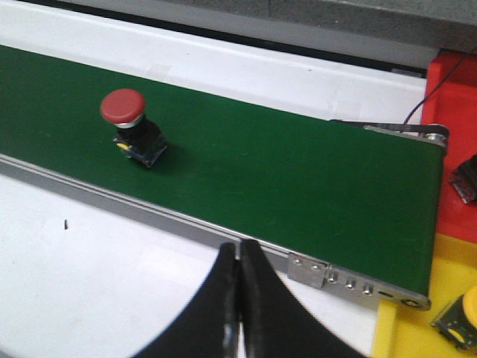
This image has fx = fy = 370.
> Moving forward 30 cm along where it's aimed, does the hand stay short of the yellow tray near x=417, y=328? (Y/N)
N
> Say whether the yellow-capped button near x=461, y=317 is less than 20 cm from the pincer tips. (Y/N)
N
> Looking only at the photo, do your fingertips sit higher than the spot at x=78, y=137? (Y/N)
N
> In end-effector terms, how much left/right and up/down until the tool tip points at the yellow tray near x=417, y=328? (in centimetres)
right by 15.8, down by 17.8
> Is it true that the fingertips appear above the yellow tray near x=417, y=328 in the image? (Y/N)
Y
